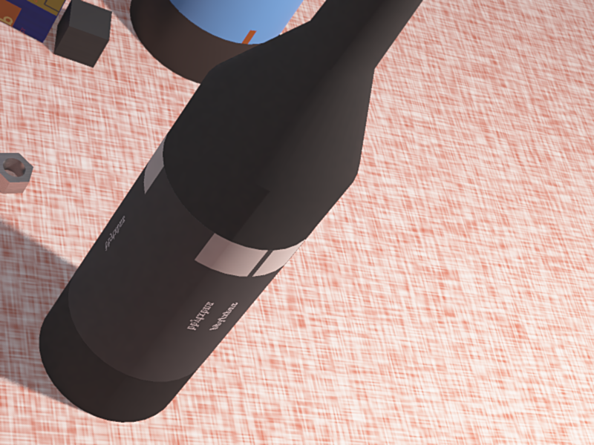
### Which has more distance from the camera: the spot at 74,404 or the spot at 342,156?
The spot at 74,404

### Which has more distance from the camera: the block at 82,33 or the spot at 7,377?
The block at 82,33

### Which has more distance from the camera: the spot at 358,34 or the nut at 18,169?
The nut at 18,169

### Which has more distance from the camera: the spot at 138,160 or the spot at 276,81?
The spot at 138,160

